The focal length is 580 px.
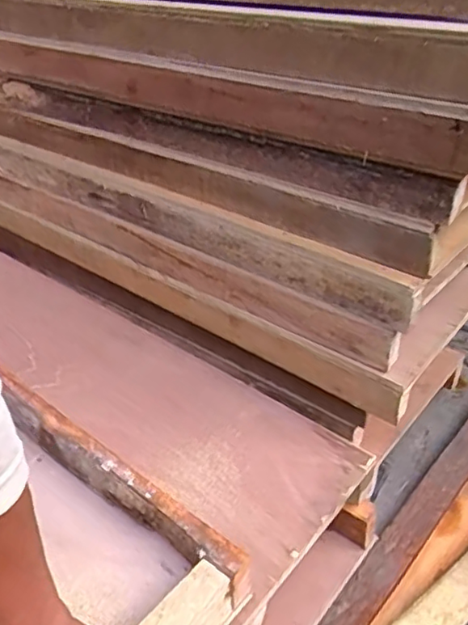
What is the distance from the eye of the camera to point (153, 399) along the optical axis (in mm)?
899

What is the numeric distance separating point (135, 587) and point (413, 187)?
0.541 metres

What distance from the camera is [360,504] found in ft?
2.709

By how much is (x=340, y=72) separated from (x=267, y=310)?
1.134 feet

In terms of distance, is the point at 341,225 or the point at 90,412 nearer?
the point at 341,225

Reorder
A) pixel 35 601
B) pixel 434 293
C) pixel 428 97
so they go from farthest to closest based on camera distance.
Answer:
pixel 434 293, pixel 428 97, pixel 35 601

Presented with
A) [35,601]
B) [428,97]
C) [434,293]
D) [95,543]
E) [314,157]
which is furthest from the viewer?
[434,293]

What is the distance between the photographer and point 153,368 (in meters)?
0.961

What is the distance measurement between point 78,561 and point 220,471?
0.213 m

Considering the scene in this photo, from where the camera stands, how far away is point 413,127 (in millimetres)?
630

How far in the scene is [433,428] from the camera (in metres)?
1.145

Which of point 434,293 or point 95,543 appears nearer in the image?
point 95,543

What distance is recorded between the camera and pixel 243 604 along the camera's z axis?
2.053ft

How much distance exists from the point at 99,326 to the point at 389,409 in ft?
1.830

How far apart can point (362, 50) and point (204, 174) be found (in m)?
0.295

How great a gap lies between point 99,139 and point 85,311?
0.337 metres

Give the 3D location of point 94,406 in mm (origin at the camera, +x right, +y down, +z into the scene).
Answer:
(-213, 142, 876)

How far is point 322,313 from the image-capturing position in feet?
2.604

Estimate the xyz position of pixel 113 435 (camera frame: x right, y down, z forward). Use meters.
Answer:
(-0.171, 0.174, 0.823)

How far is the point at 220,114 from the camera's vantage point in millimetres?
804

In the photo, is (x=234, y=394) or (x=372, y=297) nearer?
(x=372, y=297)

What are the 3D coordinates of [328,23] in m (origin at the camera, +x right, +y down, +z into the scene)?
(0.105, -0.322, 0.642)

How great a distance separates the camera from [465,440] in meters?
1.089
